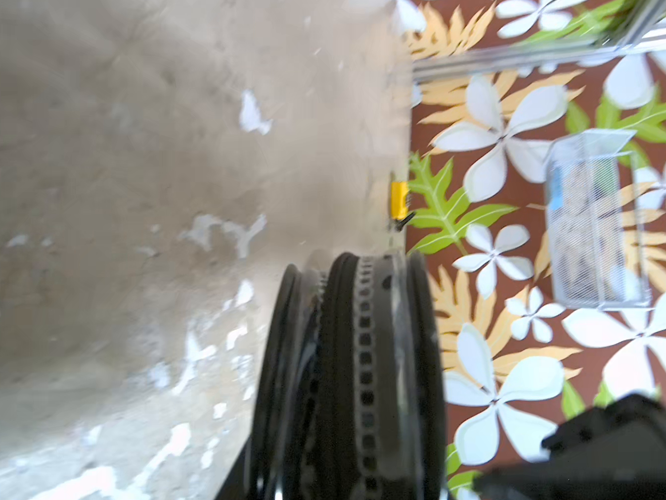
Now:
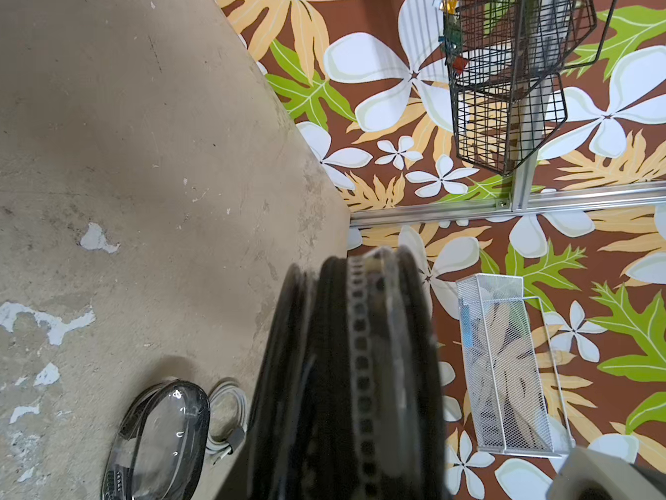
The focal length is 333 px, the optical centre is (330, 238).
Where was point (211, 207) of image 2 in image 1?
[329, 61]
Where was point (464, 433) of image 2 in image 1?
[535, 289]
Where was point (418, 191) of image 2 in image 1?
[503, 29]
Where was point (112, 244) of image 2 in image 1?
[266, 121]
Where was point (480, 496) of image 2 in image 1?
[547, 339]
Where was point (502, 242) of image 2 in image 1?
[595, 91]
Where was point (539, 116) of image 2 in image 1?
out of view
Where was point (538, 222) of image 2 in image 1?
[643, 63]
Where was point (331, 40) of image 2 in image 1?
out of view
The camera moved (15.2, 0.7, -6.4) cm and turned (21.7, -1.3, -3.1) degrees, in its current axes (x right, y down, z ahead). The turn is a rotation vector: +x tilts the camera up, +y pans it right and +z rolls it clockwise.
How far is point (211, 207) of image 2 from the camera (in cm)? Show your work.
Same point in image 1: (329, 61)
Lens distortion: small, but non-square pixels can throw off triangulation
Depth by eye ≈ 39.7 cm
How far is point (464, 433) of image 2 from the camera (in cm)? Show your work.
Same point in image 1: (535, 289)
Lens distortion: small, but non-square pixels can throw off triangulation
Depth by eye ≈ 62.6 cm
